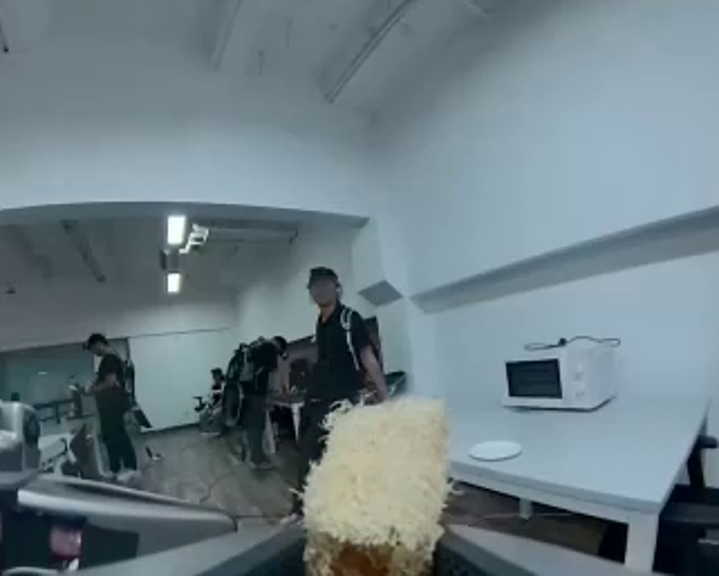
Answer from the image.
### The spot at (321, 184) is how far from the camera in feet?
8 ft, roughly.

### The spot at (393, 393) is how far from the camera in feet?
7 ft, roughly.

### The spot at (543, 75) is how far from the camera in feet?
5 ft, roughly.

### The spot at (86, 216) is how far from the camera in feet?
6 ft, roughly.

